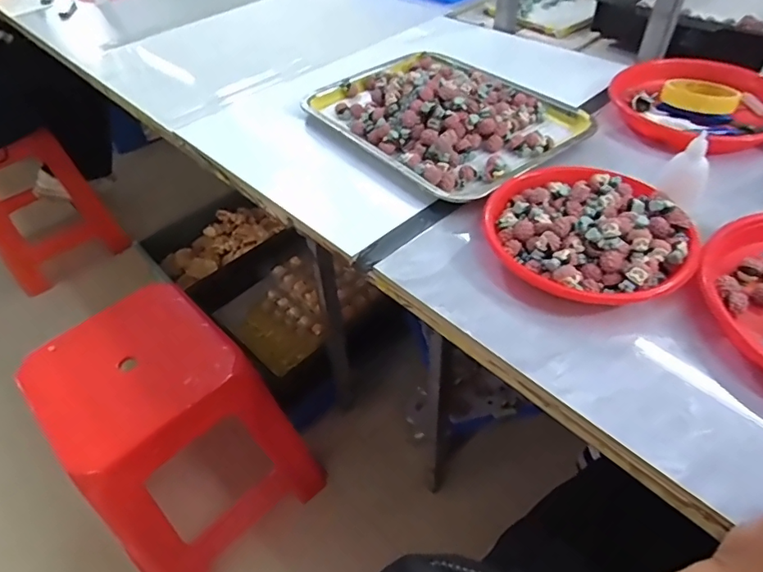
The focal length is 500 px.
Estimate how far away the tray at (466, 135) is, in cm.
66.7
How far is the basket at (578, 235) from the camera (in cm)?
49.5
